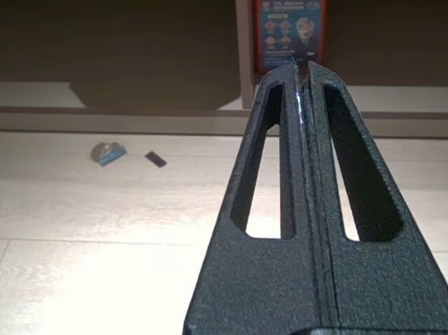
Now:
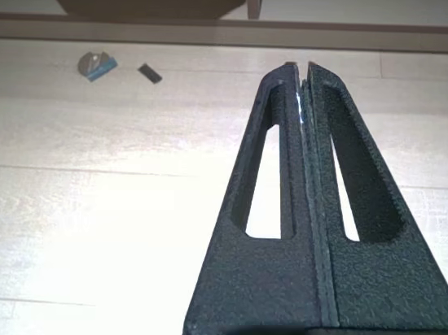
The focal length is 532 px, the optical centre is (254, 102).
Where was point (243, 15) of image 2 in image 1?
[238, 106]
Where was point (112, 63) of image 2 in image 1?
[122, 151]
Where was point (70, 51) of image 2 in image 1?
[85, 141]
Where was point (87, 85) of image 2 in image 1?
[99, 170]
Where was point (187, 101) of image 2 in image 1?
[189, 181]
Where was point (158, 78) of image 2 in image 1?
[163, 163]
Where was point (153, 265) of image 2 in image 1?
[155, 324]
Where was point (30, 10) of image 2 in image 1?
[53, 104]
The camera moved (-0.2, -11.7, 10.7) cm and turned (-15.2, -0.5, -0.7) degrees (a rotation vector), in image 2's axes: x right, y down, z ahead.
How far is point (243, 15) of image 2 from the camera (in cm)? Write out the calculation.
In image 1: (238, 106)
Lens distortion: small
Without the rotation = (238, 106) rotated by (15.2, 0.5, 0.7) degrees = (243, -38)
Parallax in y = -38 - 15 = -53 px
Pixels from centre = -38 - 102 = -140 px
Depth = (focal length · move down - pixels from centre · move ahead) / parallax = (532 · (-11.7) - (-140) · 10.7) / (-53) = (-6224.4 - (-1498)) / (-53) = -4726.4 / (-53) = 89.2 cm
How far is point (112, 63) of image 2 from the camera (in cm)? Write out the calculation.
In image 1: (122, 151)
Lens distortion: small
Without the rotation = (122, 151) rotated by (15.2, 0.5, 0.7) degrees = (126, 7)
Parallax in y = 7 - 63 = -56 px
Pixels from centre = 7 - 102 = -95 px
Depth = (focal length · move down - pixels from centre · move ahead) / parallax = (532 · (-11.7) - (-95) · 10.7) / (-56) = (-6224.4 - (-1016.5)) / (-56) = -5207.9 / (-56) = 93.0 cm
